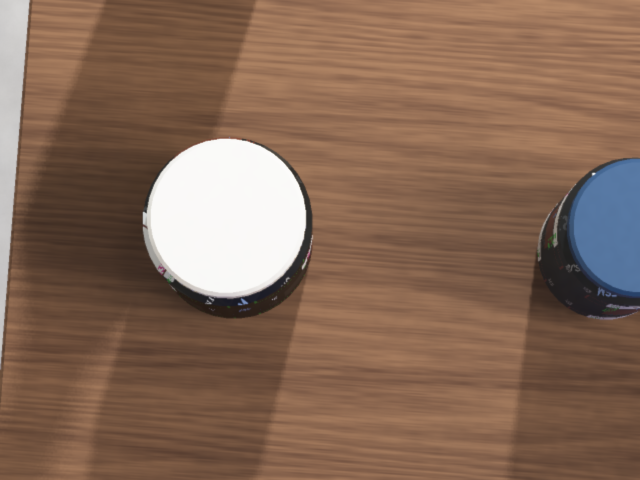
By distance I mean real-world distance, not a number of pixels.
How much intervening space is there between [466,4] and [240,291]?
0.798 ft

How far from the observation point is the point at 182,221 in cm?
118.8

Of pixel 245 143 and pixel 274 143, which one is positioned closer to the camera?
pixel 245 143

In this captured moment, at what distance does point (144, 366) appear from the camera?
51.60 inches

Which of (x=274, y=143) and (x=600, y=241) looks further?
(x=274, y=143)

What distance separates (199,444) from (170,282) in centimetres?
13.6

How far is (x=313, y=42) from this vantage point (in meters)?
1.33

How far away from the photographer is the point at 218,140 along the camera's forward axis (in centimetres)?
119.4

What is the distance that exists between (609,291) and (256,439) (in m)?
0.23

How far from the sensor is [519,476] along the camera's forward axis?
1.30 meters

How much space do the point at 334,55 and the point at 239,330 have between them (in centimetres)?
16.0

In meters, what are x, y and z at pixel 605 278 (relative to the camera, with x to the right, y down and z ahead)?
(0.139, 0.019, 1.170)

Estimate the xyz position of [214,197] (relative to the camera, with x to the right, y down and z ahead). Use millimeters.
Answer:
(-52, -21, 1189)

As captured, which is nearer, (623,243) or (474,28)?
(623,243)

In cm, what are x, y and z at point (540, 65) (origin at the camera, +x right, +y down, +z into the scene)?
(12.1, -9.6, 132.6)

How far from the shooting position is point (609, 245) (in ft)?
3.84

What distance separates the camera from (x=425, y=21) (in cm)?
132.9

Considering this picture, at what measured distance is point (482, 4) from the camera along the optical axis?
1.33 metres

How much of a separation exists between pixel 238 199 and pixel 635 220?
0.20 meters

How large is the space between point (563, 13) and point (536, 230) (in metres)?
0.12

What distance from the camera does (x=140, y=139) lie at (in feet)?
4.34
